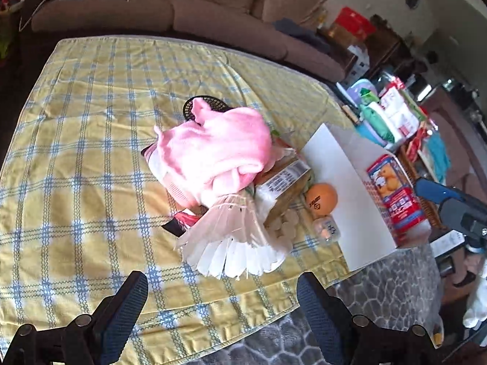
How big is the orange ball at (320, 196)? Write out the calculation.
True span ≈ 4.0 cm
Endpoints: (314, 183), (329, 214)
Span in pixels = √((329 − 314)² + (214 − 183)²) = 34 px
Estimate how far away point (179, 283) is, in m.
0.172
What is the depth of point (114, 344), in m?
0.066
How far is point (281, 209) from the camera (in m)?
0.211
